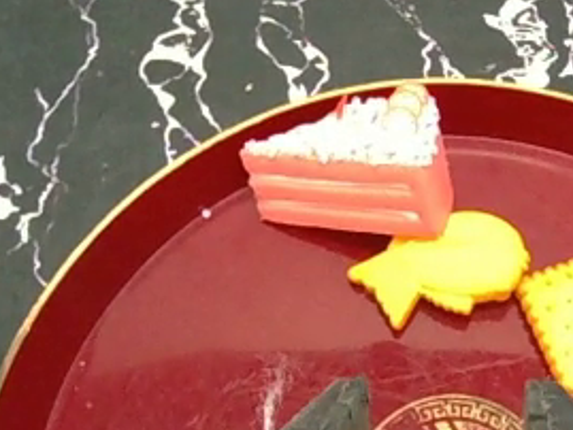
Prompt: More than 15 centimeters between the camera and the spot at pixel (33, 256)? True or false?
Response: true

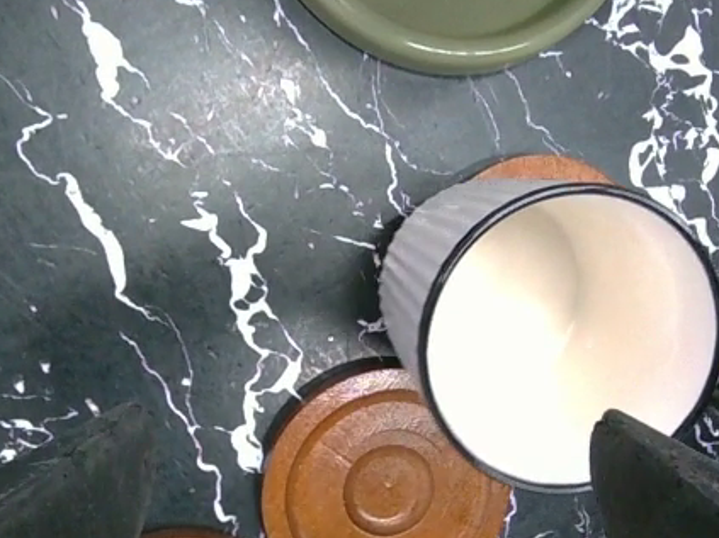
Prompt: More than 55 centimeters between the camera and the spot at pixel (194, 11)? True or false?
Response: false

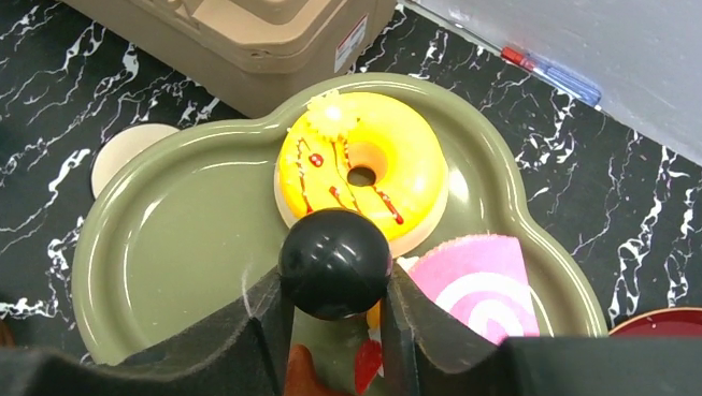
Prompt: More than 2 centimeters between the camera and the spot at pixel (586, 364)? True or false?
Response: true

